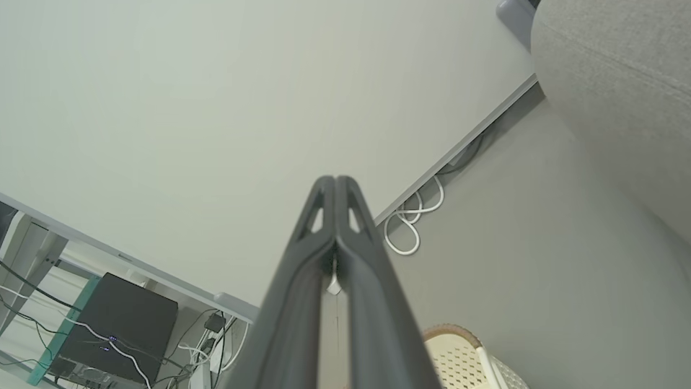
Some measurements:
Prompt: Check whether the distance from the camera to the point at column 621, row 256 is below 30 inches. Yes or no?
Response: Yes.

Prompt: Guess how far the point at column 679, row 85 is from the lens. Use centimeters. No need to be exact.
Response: 20 centimeters.

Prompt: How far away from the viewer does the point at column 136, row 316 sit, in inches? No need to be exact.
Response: 77 inches.

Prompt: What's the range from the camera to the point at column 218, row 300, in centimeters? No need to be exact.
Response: 98 centimeters.

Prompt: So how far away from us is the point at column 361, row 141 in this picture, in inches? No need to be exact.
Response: 29 inches.

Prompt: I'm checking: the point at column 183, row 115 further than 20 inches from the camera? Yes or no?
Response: Yes.

